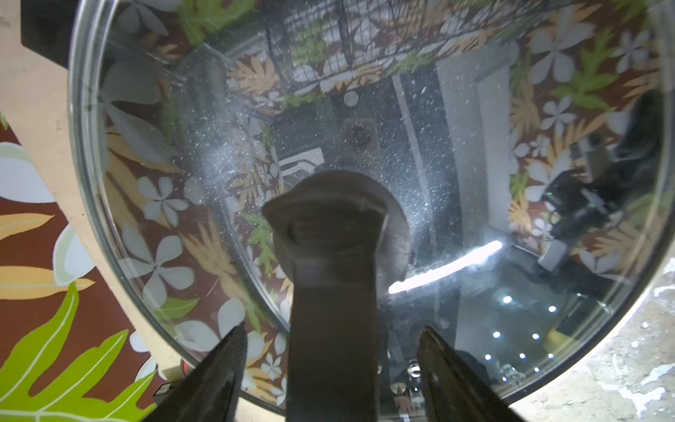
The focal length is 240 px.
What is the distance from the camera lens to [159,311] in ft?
0.510

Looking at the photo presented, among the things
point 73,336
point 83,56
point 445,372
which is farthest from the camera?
point 73,336

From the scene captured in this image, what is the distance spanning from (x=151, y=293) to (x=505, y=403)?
0.622 feet

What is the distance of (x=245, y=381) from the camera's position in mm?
164

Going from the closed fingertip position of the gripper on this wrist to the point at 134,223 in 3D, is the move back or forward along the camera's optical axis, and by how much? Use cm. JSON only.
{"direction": "forward", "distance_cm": 6.1}

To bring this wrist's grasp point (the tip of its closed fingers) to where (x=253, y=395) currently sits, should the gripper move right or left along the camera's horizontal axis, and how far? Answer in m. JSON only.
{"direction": "left", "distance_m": 0.054}

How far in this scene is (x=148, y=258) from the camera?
159 mm

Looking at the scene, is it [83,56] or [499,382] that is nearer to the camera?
[83,56]

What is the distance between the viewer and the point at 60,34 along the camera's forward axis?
6.23 inches

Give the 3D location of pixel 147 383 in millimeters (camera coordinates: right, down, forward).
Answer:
(-284, 249, 357)

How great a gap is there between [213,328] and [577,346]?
0.754 feet

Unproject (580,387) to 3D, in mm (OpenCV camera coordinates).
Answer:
(262, 180, 252)

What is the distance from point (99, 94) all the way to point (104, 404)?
378mm

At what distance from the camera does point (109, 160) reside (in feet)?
0.478

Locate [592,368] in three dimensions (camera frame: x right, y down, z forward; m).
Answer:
(0.264, 0.155, 0.243)

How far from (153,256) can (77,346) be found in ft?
0.872

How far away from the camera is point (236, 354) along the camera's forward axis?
84mm

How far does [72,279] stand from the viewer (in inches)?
11.82

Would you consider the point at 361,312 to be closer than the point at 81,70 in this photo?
Yes

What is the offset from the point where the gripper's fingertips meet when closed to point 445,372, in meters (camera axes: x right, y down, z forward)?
(0.036, 0.001, -0.017)

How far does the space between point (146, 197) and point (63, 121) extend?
6.37 inches

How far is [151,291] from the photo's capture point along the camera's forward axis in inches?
6.11

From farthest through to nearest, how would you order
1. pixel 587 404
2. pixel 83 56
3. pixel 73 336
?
pixel 73 336 → pixel 587 404 → pixel 83 56

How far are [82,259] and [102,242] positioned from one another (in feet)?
0.888

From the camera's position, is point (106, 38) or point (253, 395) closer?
point (106, 38)

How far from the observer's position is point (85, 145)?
0.429 feet

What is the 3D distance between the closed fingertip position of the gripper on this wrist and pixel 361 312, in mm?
26
